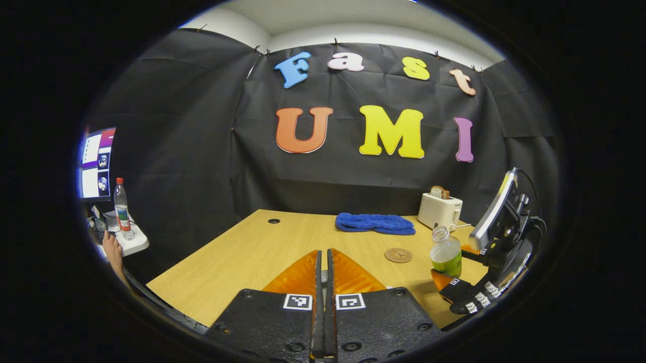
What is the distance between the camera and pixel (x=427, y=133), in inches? 26.1
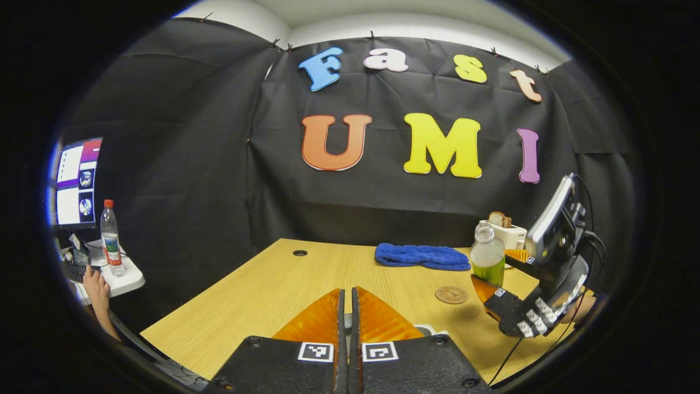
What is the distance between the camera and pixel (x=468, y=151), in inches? 27.2
